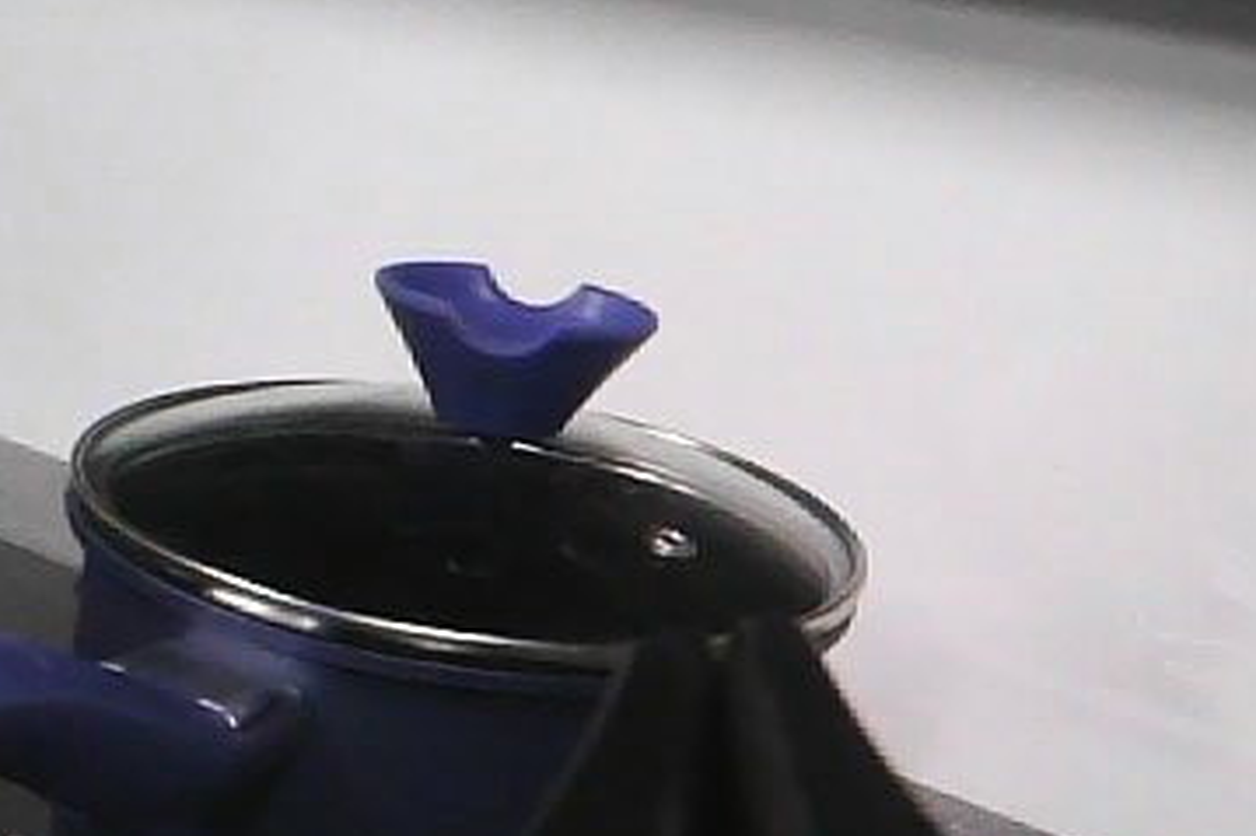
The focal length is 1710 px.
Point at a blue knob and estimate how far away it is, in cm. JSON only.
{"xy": [502, 362], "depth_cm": 35.0}
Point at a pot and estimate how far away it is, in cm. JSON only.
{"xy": [285, 725], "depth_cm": 29.5}
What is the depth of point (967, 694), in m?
0.626
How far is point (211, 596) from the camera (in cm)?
30.1
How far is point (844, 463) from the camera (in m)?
0.640
